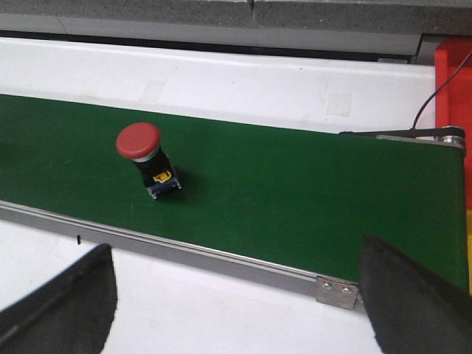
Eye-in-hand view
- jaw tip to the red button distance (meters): 0.21
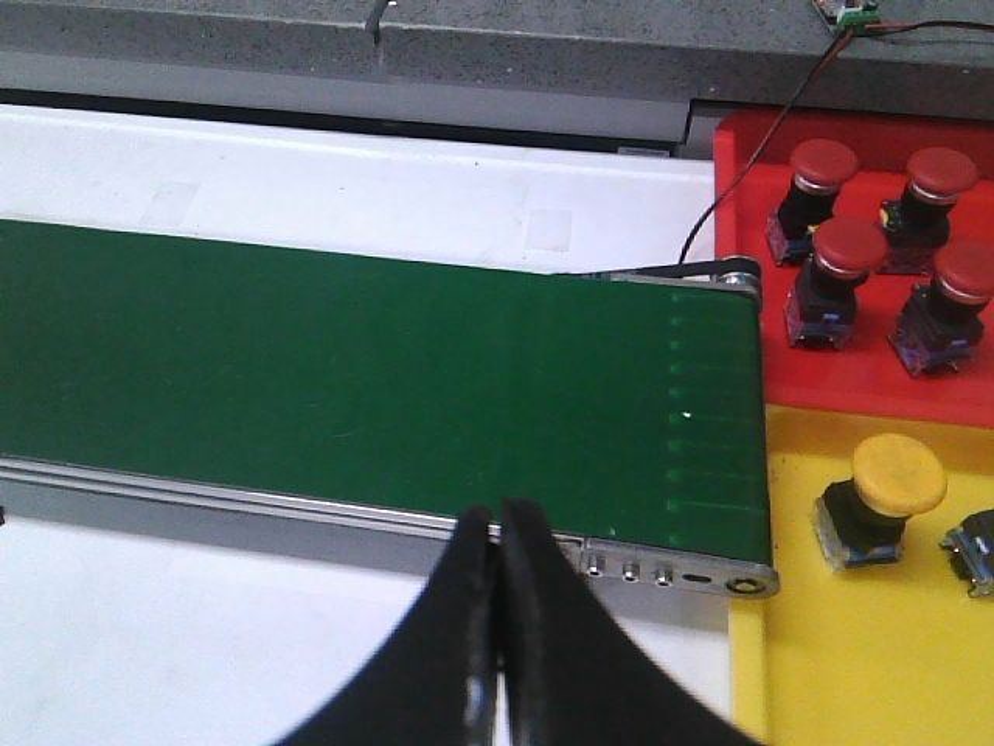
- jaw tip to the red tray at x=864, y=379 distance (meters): 0.39
